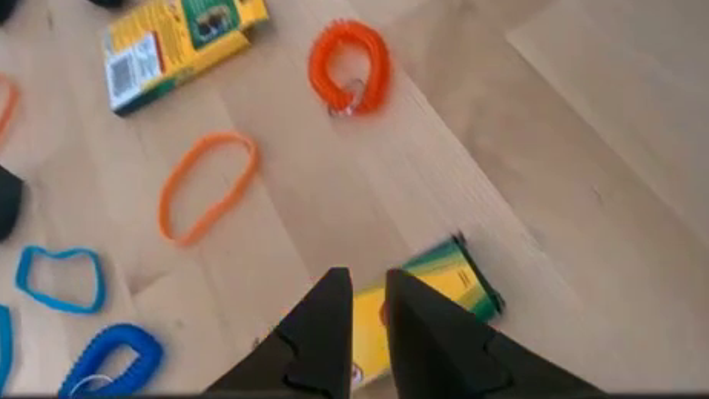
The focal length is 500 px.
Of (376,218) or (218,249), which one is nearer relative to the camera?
(376,218)

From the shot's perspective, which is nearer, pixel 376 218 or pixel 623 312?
pixel 623 312

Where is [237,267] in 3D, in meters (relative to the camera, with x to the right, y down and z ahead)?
(-0.059, 0.034, 0.248)

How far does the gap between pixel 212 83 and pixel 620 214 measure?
0.744 feet

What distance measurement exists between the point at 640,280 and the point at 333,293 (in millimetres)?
152

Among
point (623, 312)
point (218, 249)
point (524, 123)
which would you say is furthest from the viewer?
point (218, 249)

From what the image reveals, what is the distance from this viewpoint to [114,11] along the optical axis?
0.355m

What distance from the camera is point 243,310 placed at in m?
0.238

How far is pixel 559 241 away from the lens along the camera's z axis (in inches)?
8.10

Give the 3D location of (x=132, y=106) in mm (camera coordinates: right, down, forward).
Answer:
(-139, -58, 305)

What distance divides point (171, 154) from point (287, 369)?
0.824 feet

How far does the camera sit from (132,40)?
1.041 ft

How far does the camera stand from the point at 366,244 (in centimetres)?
23.1

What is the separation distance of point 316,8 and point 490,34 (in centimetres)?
10.3

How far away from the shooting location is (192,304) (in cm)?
24.8

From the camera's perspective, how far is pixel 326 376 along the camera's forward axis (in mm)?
61

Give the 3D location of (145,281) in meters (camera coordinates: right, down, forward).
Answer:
(-0.113, 0.044, 0.262)

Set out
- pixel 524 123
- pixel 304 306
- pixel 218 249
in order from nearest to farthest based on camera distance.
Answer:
pixel 304 306 < pixel 524 123 < pixel 218 249

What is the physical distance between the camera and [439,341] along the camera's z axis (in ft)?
0.240

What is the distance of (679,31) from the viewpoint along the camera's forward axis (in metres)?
0.221

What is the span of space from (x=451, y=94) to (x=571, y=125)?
0.183 ft

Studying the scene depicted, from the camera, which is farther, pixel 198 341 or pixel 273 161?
pixel 273 161

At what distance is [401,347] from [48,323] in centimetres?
26.1
